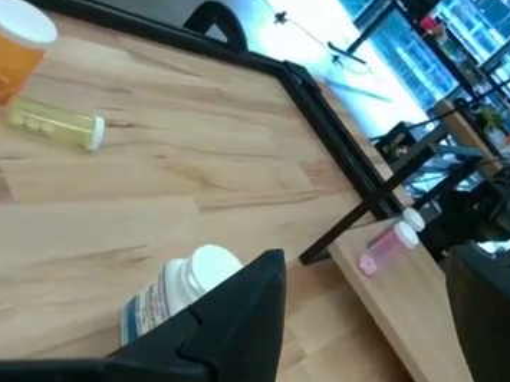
Question: In the wrist camera image, does the white labelled bottle need to be moved right or left to be at the orange vial at <5, 46>?
Answer: left

Question: To be placed on the small yellow-green vial at <58, 124>, does the orange vial at <5, 46> have to go down or up in the frame?
Answer: down

Question: Consider the white labelled bottle. Is the small yellow-green vial at <58, 124> to its right or its left in the image?
Answer: left

